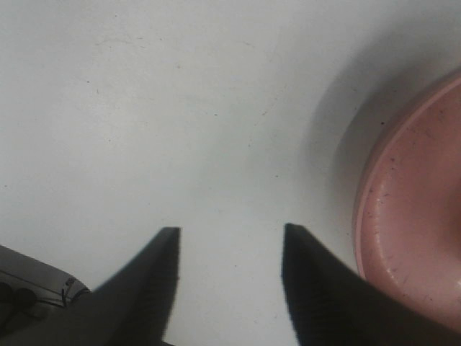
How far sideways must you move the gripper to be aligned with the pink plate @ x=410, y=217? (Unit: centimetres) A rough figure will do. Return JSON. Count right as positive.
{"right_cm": 12}
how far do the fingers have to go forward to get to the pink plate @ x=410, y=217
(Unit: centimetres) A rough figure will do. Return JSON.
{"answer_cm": 11}
